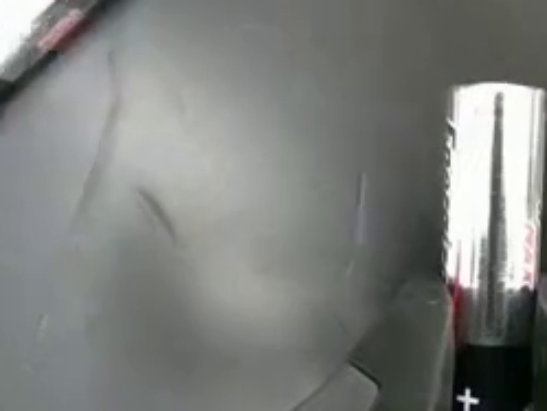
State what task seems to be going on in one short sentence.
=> The gripper seems to be picking up or placing batteries.
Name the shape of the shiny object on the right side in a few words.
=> An upright cylinder
please estimate depth for the single silver battery at [495, 229]
(Unit: meters) Leave out the unit.
=> 0.095
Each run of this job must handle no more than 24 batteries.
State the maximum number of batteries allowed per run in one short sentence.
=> At most 24 batteries are allowed per run.
In this picture, how far from the camera is the surface at [97, 227], in meters? Leave out the unit.
=> 0.121
Tell me the distance between the camera and the surface at [374, 176]. (Unit: meters) Leave out the unit.
=> 0.112
The surface at [299, 69]: less than 0.2 m from camera? (Y/N)
=> Y
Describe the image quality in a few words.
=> Blurry, with bright glare
